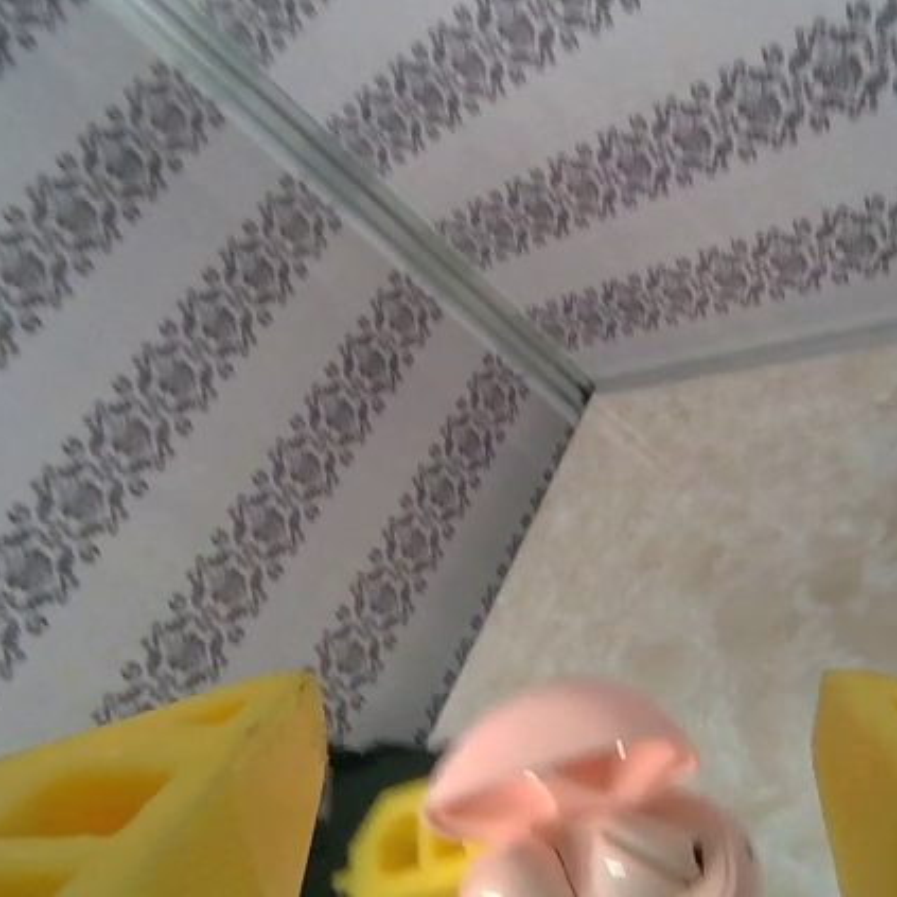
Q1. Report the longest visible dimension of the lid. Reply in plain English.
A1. About 4.1 cm.

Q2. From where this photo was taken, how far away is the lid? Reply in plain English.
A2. 13.0 cm, roughly.

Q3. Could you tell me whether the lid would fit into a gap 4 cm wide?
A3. yep

